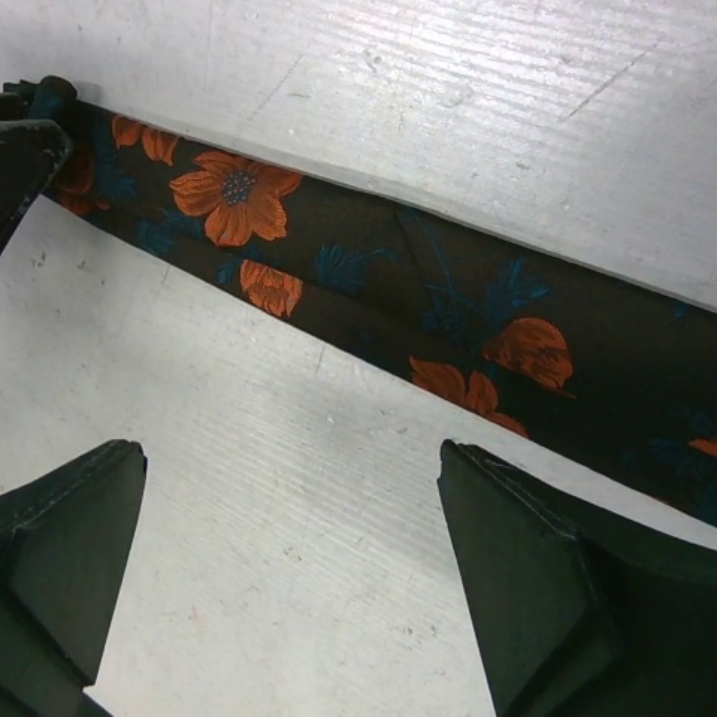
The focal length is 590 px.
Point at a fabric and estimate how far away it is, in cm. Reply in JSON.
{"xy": [646, 387], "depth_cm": 14.6}
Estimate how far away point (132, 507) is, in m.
0.141
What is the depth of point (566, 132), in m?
0.144
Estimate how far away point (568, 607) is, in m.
0.082
